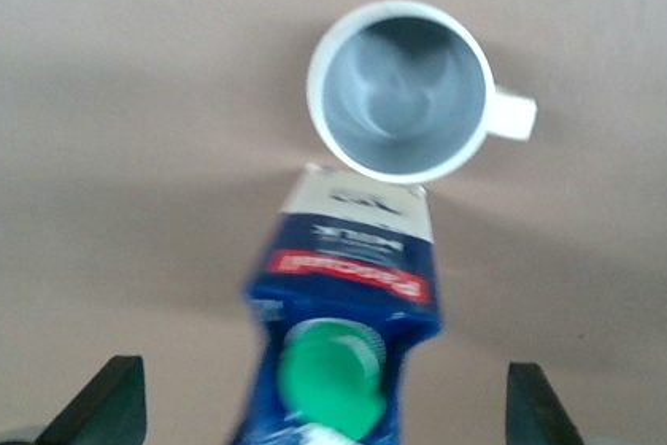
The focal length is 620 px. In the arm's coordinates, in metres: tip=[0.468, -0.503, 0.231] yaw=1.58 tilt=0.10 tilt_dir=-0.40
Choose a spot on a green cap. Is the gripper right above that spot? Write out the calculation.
Green cap: at (331, 361)
Where the gripper would land: (342, 311)
Gap right in the picture ≈ -0.003 m
Gap up in the picture ≈ -0.012 m
Picture right, in the arm's axes = (cos(yaw), sin(yaw)) = (cos(1.58), sin(1.58)) = (-0.009, 1.000)
Picture up, in the arm's axes = (-sin(yaw), cos(yaw)) = (-1.000, -0.009)
Move = gap right × picture right + gap up × picture up = -0.003 × (-0.009, 1.000) + (-0.012) × (-1.000, -0.009) = (0.012, -0.003) m
Target = tip + move = (0.468, -0.503) + (0.012, -0.003) = (0.480, -0.506) m
Distance to move = √(0.012² + (-0.003)²) = 0.012 m
Lined up (within 0.02 m)? 0.012 < 0.02, so yes
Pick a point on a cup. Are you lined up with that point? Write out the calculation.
Cup: at (404, 99)
Where the gripper would land: (342, 311)
Gap right in the picture ≈ 0.027 m
Gap up in the picture ≈ 0.062 m
Picture right, in the arm's axes = (cos(yaw), sin(yaw)) = (cos(1.58), sin(1.58)) = (-0.009, 1.000)
Picture up, in the arm's axes = (-sin(yaw), cos(yaw)) = (-1.000, -0.009)
Move = gap right × picture right + gap up × picture up = 0.027 × (-0.009, 1.000) + 0.062 × (-1.000, -0.009) = (-0.062, 0.026) m
Target = tip + move = (0.468, -0.503) + (-0.062, 0.026) = (0.406, -0.477) m
Distance to move = √((-0.062)² + 0.026²) = 0.067 m
Lined up (within 0.02 m)? 0.067 ≥ 0.02, so no
